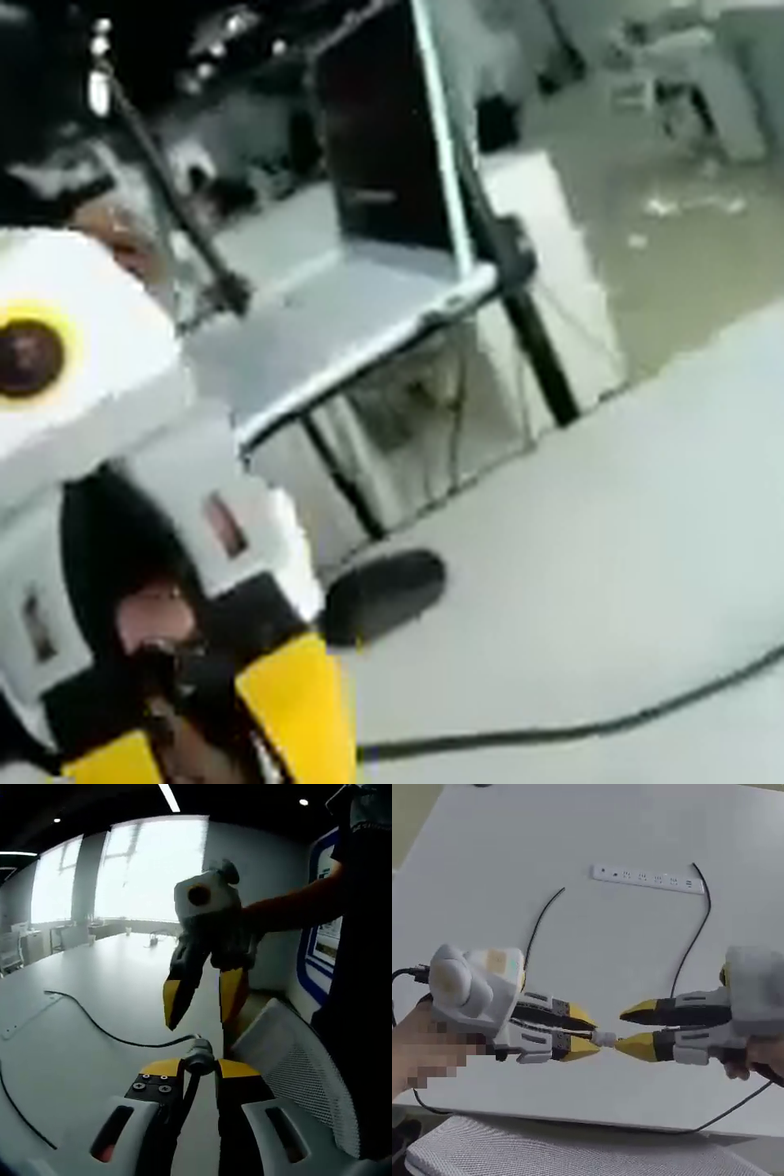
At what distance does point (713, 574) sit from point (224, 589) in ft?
1.171

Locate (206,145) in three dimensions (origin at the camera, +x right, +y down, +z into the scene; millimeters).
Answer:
(-1073, -1517, 4619)

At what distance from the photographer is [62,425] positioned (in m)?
0.192

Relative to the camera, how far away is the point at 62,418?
19.1cm

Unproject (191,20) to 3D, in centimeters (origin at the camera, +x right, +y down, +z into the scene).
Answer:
(-111.5, -227.9, 437.5)

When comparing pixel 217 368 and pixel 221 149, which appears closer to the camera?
pixel 217 368

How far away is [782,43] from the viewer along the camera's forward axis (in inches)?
116.89

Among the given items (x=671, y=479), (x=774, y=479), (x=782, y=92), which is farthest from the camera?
(x=782, y=92)

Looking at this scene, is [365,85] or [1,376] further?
[365,85]

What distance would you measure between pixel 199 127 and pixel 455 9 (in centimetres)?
190.2

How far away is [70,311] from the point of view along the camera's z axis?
0.182 meters

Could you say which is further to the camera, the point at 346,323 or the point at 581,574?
the point at 346,323

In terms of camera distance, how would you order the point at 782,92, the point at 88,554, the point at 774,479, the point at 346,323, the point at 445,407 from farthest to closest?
the point at 782,92 > the point at 445,407 > the point at 346,323 > the point at 774,479 > the point at 88,554

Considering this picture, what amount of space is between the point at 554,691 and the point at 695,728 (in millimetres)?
90

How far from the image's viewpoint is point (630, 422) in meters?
0.646

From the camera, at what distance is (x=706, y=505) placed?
50.5 centimetres

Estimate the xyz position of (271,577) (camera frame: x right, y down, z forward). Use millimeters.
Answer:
(-28, 43, 181)

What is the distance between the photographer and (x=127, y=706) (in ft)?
0.525

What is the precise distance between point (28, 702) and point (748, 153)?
14.436 ft

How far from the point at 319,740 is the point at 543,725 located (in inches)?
11.16

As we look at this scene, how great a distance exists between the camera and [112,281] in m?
0.188

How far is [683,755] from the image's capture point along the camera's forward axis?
1.110ft

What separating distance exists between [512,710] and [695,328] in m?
2.380
